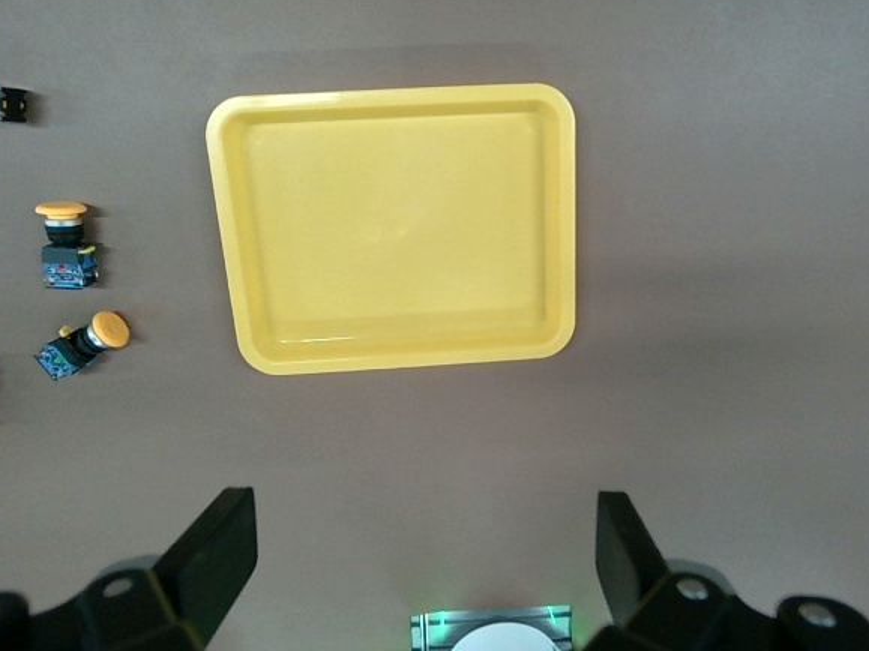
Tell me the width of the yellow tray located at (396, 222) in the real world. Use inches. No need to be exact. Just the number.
13
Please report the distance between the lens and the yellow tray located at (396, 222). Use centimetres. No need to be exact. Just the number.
57
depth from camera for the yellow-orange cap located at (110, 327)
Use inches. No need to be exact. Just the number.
22
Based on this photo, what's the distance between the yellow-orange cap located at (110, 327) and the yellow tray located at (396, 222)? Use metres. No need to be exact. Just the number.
0.29
